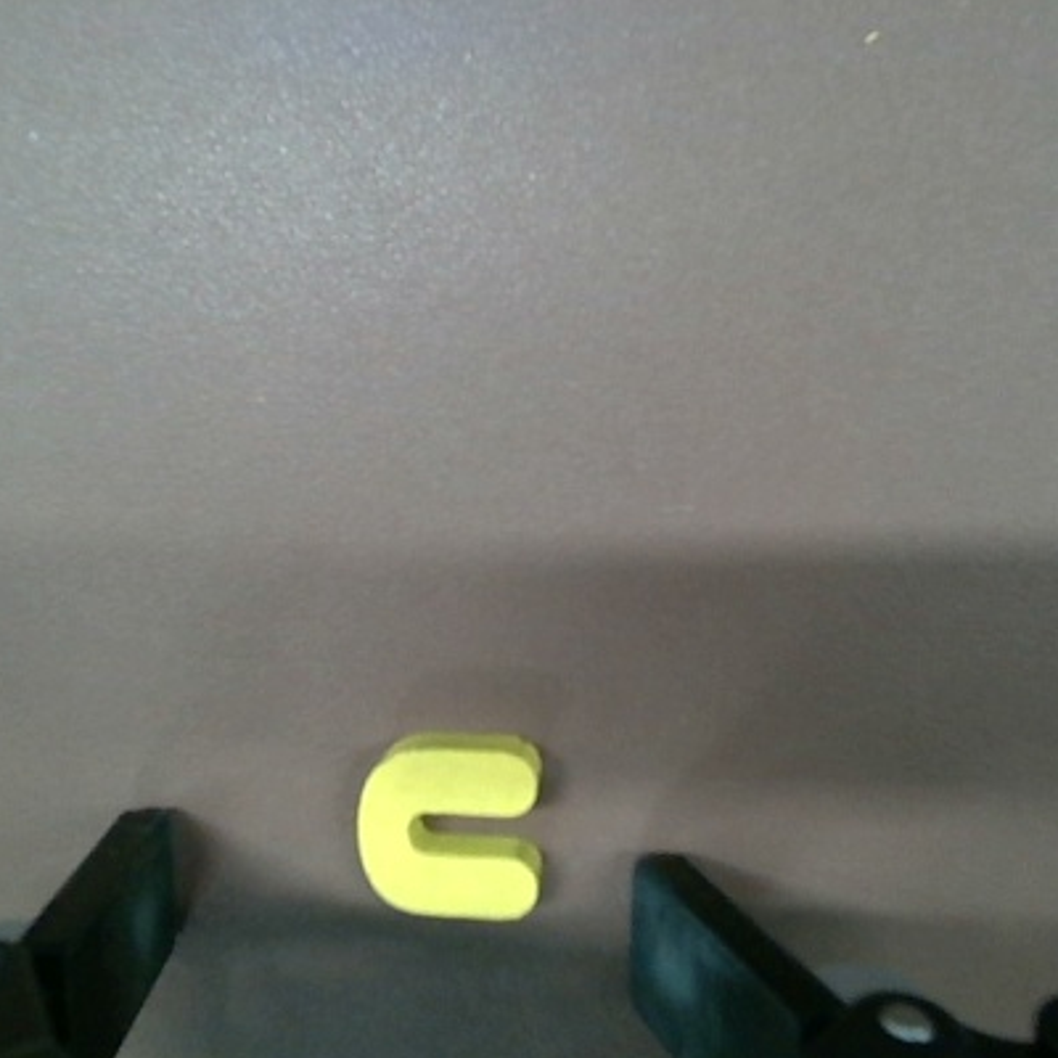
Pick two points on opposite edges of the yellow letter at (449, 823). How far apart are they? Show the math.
Real span ≈ 2.5 cm
Endpoints: (449, 733), (449, 916)
Apparent span = 916 − 733 = 183 px
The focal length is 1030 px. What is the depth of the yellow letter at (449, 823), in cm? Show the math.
Distance from the camera = focal length × real span / apparent span = 1030 × 2.5 / 183 = 14.1 cm
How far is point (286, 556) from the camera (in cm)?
14.6
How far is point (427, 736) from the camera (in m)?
0.143
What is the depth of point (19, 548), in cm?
15.2
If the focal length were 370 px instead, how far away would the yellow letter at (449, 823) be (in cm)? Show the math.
Distance from the camera = focal length × real span / apparent span = 370 × 2.5 / 183 = 5.1 cm
